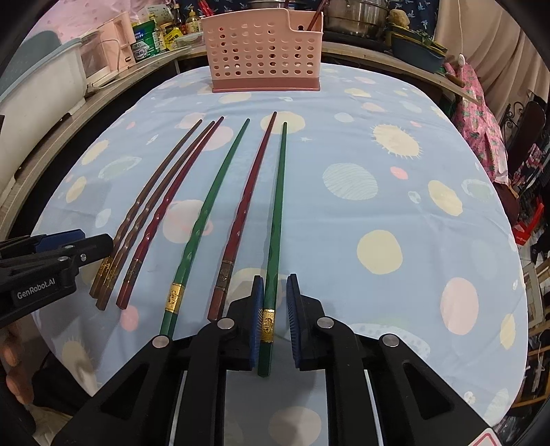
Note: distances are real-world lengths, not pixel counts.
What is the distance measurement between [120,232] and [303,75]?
12.78 inches

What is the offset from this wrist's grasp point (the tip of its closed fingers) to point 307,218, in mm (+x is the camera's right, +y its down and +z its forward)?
(21, -45, 25)

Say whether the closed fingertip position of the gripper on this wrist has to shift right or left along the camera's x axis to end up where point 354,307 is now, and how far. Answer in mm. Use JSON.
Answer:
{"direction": "right", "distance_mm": 46}

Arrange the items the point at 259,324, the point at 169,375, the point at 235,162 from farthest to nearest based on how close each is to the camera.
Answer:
1. the point at 235,162
2. the point at 259,324
3. the point at 169,375

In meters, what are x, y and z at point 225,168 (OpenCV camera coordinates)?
(-0.046, -0.057, 0.185)

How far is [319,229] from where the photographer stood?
14.9cm

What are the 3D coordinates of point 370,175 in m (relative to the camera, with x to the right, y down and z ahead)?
(0.085, -0.050, 0.176)

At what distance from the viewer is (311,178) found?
0.577ft

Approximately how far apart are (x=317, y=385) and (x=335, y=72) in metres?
0.52

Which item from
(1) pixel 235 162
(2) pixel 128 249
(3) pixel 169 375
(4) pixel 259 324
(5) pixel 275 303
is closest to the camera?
(3) pixel 169 375

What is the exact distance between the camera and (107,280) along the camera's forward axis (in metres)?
0.13

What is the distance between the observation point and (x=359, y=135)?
211 millimetres

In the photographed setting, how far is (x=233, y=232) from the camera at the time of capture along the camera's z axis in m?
0.15

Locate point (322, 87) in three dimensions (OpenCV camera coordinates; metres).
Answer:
(0.077, -0.242, 0.294)

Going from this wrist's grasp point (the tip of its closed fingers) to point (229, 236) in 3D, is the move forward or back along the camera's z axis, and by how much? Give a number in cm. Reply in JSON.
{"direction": "forward", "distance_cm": 2.0}

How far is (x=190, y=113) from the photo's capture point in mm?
262

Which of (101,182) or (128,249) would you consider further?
(101,182)

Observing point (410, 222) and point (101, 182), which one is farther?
point (101, 182)

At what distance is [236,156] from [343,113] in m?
0.16

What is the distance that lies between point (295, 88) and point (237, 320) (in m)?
0.34

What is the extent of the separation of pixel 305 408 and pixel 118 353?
5.11 inches

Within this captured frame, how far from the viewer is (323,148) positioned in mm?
198

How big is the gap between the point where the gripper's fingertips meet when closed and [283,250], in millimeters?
27

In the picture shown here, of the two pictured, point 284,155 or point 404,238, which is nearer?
point 404,238

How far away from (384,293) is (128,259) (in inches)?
7.46

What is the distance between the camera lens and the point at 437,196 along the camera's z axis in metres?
0.16

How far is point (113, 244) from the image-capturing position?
0.481 ft
